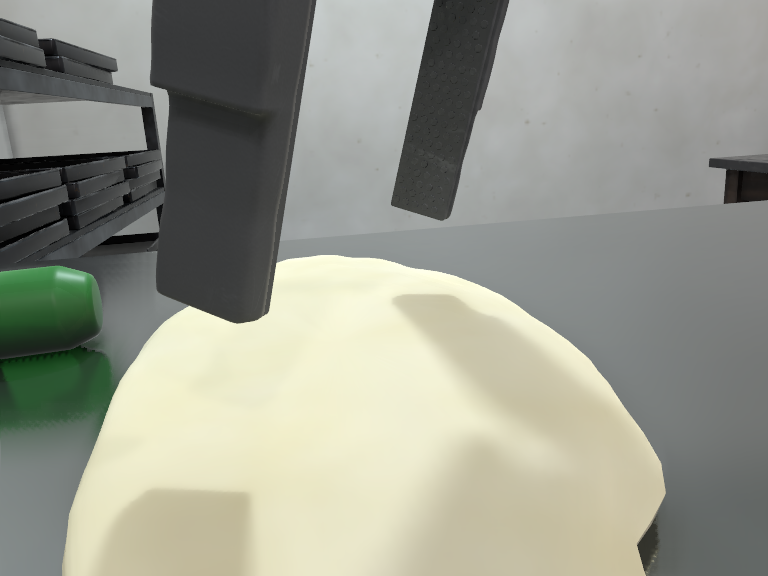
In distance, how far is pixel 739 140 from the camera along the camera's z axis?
2979mm

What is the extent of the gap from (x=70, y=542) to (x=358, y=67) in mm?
2707

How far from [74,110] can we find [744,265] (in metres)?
2.715

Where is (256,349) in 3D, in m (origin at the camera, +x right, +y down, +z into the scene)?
(-0.042, 0.020, 0.207)

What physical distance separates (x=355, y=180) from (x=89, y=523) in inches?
105.85

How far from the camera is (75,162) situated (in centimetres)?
152.8

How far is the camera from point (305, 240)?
0.460 m

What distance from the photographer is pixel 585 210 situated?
2952mm

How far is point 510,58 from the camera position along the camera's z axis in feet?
8.951

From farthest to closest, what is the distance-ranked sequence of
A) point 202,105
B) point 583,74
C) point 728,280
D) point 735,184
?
point 583,74
point 735,184
point 728,280
point 202,105

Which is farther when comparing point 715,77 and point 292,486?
point 715,77

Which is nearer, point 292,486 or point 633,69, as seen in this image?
point 292,486

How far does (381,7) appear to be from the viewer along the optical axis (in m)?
2.600

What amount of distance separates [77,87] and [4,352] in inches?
47.24

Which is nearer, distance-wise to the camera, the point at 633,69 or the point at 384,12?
the point at 384,12

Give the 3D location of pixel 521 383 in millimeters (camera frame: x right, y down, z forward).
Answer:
(37, 25, 169)

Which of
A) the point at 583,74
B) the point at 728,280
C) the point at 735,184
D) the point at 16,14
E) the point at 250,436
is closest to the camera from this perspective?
the point at 250,436

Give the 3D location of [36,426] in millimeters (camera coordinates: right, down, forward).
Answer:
(-104, 41, 188)

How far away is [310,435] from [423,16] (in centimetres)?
275.0

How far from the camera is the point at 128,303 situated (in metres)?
0.318

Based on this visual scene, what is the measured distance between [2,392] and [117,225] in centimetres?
133.7

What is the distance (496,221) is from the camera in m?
2.901

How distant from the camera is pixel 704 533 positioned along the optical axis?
125 mm
